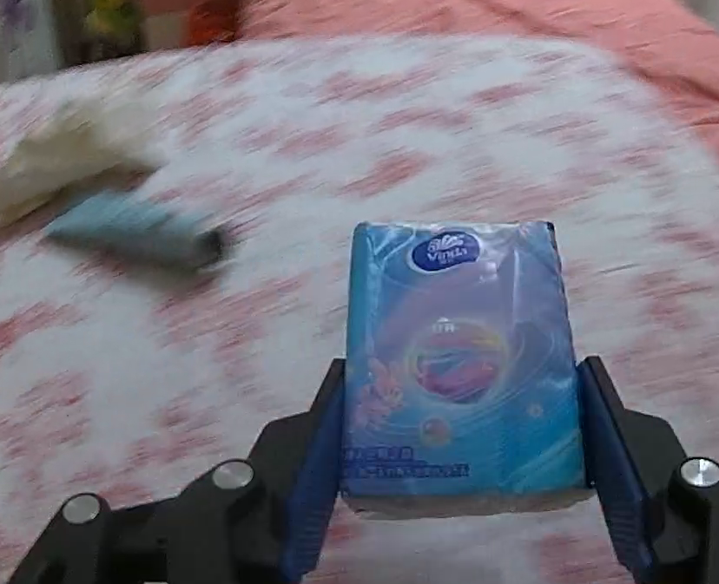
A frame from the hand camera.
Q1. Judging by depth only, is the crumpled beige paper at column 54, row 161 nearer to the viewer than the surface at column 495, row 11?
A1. Yes.

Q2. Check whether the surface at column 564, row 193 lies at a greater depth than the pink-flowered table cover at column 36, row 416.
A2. Yes.

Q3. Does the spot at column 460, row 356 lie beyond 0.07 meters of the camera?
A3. Yes.

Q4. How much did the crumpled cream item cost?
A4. Can't tell from the photo.

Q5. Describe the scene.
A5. A black and blue gripper holds a shiny blue and purple Vinda pack over a white surface with pink-red patterns. To the left lie a crumpled cream item and a blurry blue-grey object with a dark end. Salmon-pink fabric is visible in the background.

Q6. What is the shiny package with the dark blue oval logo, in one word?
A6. Tissues

